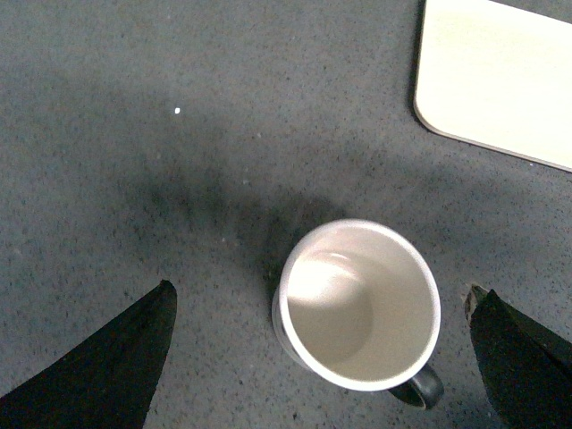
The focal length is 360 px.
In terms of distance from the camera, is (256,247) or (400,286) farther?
(256,247)

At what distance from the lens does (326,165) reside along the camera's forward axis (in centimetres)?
32.0

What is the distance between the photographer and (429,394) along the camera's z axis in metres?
0.20

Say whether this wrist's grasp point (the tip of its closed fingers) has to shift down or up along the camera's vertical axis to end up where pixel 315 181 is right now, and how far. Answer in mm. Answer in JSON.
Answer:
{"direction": "up", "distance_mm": 54}

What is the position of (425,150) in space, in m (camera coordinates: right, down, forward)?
(0.135, -0.067, 0.342)

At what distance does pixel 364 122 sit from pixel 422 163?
0.07 m

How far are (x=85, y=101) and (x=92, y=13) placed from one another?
0.359ft

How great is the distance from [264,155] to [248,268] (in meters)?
0.10

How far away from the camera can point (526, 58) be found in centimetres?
41.4

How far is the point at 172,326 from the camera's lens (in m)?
0.10

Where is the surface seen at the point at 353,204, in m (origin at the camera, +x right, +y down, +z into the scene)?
(0.058, -0.013, 0.308)

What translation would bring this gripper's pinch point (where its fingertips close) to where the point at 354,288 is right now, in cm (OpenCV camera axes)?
(4.5, 3.2, 17.7)

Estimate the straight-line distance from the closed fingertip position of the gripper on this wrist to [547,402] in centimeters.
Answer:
5.6

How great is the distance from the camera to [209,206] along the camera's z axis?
29.1cm

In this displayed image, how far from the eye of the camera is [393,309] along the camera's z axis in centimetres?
24.1

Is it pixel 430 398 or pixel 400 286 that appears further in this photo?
pixel 400 286

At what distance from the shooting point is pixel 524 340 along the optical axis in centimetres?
7.8

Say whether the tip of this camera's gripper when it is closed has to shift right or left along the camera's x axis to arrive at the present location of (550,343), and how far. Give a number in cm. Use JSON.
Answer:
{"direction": "right", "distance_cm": 4.8}

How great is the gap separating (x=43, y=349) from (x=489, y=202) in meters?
0.38

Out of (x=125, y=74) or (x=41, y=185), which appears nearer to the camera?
(x=41, y=185)

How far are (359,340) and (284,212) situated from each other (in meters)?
0.12

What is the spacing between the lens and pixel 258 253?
28.2 centimetres

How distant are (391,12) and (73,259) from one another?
420 millimetres

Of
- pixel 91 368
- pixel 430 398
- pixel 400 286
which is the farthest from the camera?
pixel 400 286

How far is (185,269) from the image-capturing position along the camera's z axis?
271 millimetres

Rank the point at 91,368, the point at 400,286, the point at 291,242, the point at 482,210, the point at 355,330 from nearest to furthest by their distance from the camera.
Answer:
the point at 91,368, the point at 400,286, the point at 355,330, the point at 291,242, the point at 482,210

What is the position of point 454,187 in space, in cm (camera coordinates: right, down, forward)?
(15.7, -3.0, 33.0)
